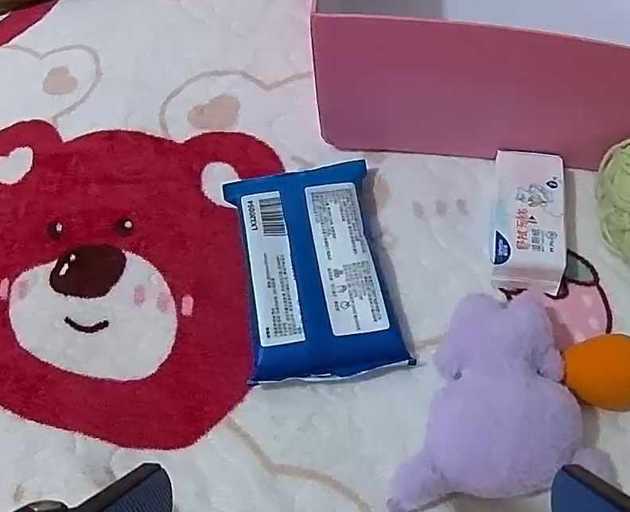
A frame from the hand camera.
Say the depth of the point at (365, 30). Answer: 27.6 centimeters
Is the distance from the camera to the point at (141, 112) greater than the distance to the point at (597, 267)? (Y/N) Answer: Y
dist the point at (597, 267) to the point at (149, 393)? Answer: 26.3 centimeters
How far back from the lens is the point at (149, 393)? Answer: 30.0 centimeters
